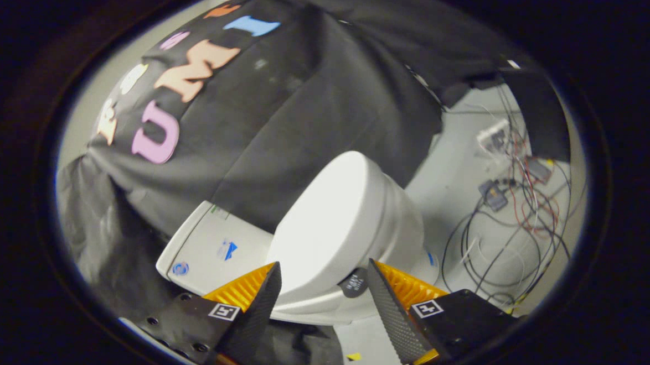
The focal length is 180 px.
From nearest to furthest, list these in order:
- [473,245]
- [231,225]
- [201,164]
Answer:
[473,245], [231,225], [201,164]

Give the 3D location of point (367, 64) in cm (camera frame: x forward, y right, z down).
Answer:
(66.7, 19.8, -64.5)

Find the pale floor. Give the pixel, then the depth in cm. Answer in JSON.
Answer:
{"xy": [455, 188], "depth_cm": 53.6}

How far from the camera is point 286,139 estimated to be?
2.327ft

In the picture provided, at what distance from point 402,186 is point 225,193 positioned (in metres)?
0.809

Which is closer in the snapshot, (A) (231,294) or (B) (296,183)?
(A) (231,294)

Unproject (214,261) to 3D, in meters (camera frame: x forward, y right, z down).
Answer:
(0.381, -0.303, 0.240)

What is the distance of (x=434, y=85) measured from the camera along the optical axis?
74.3cm

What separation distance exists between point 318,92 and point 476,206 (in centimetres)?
76.6

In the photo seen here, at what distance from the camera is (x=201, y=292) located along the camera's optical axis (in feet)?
0.943

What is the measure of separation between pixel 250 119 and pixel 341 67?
483 millimetres

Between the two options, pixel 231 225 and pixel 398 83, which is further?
pixel 398 83

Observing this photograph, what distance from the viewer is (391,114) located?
2.373ft

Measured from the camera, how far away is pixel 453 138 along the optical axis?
2.261ft

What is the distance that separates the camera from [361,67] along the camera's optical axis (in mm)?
670

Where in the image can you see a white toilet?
[394,221]

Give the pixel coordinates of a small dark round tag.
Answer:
(354,282)

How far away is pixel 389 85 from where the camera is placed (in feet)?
2.283

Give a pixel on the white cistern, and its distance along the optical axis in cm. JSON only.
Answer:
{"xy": [211, 249], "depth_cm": 40.5}

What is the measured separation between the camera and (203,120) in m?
0.606

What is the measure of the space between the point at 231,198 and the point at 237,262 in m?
0.388
